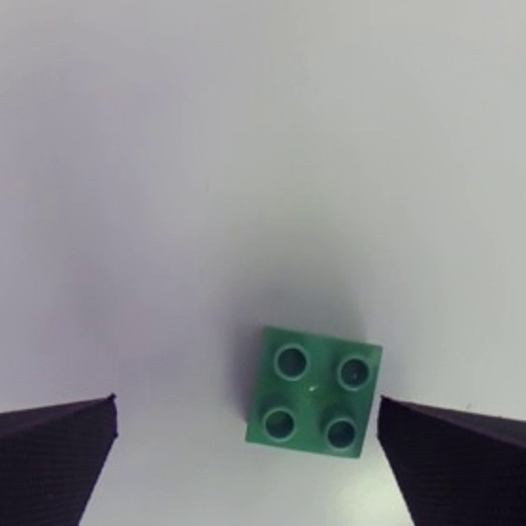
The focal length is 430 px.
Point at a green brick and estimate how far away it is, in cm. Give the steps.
Pixel: (313, 389)
Endpoints: (302, 451), (323, 336)
Apparent span = sqrt((323 - 302)^2 + (451 - 336)^2) = 117 px
Actual span ≈ 3.3 cm
Distance from the camera = focal length * actual span / apparent span = 430 * 3.3 / 117 = 12.1 cm
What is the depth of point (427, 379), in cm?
12.7
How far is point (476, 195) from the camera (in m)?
0.13
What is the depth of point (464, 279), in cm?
12.8
